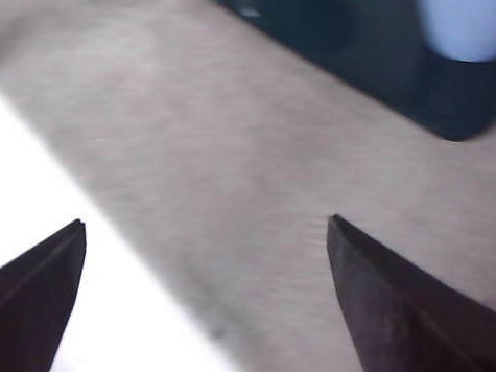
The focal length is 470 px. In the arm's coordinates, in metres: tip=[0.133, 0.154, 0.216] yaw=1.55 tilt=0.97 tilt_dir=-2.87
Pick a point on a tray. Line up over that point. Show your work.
Tray: at (353, 26)
Where the gripper would land: (333, 330)
Gap right in the image ≈ 0.045 m
Gap up in the image ≈ 0.213 m
Image right, in the arm's axes = (cos(yaw), sin(yaw)) = (cos(1.55), sin(1.55)) = (0.021, 1.000)
Image up, in the arm's axes = (-sin(yaw), cos(yaw)) = (-1.000, 0.021)
Move = gap right × image right + gap up × image up = 0.045 × (0.021, 1.000) + 0.213 × (-1.000, 0.021) = (-0.212, 0.049) m
Goal = tip + move = (0.133, 0.154) + (-0.212, 0.049) = (-0.079, 0.203) m
Distance to move = √((-0.212)² + 0.049²) = 0.218 m
Lined up before moving (within 0.02 m)? 0.218 ≥ 0.02, so no
